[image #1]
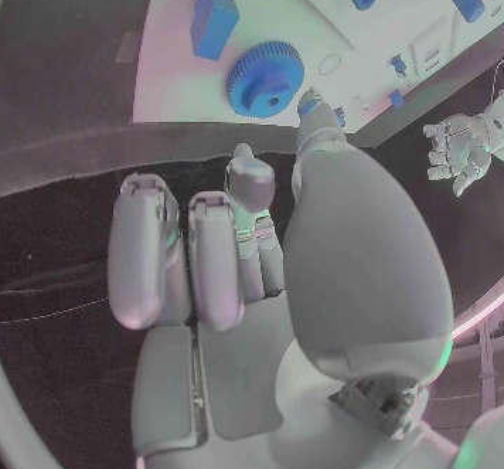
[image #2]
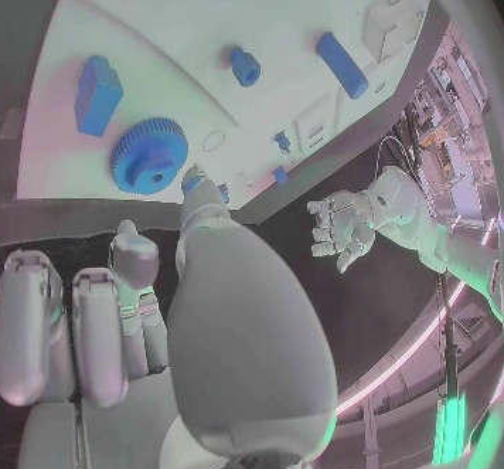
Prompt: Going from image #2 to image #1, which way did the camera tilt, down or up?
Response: down

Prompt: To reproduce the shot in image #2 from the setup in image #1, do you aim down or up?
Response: up

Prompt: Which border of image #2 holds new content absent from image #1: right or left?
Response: right

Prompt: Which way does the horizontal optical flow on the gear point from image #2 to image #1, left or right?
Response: right

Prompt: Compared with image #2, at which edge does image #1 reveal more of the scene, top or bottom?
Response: bottom

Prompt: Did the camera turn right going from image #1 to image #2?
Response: yes

